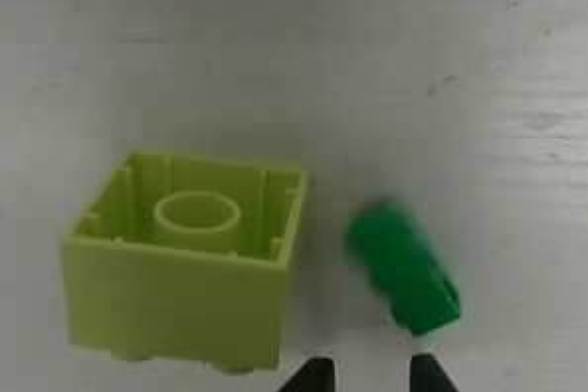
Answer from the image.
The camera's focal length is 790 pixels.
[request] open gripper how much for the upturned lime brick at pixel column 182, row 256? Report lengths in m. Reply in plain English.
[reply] Just about 0.032 m.
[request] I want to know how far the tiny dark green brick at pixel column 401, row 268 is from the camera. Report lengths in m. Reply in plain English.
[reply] Roughly 0.142 m from the viewpoint.
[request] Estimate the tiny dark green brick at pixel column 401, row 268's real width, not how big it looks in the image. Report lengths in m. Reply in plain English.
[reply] Maybe 0.013 m.
